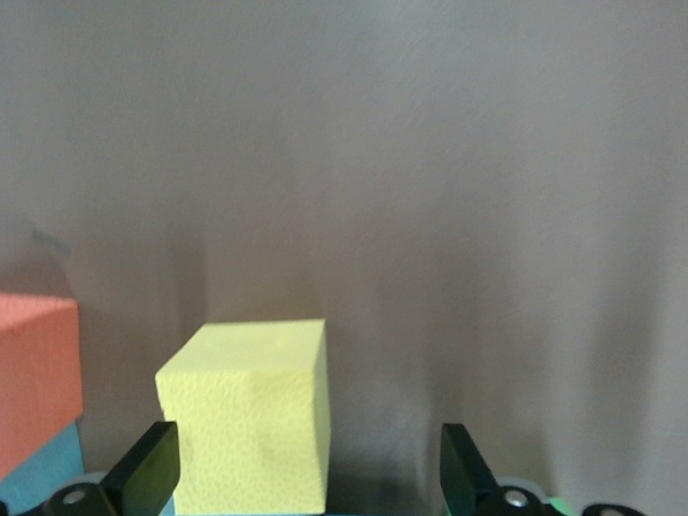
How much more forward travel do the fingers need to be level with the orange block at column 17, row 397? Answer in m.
0.021 metres
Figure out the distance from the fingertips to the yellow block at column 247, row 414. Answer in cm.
2.7 centimetres
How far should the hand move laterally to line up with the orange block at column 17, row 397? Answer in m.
left: 0.124 metres
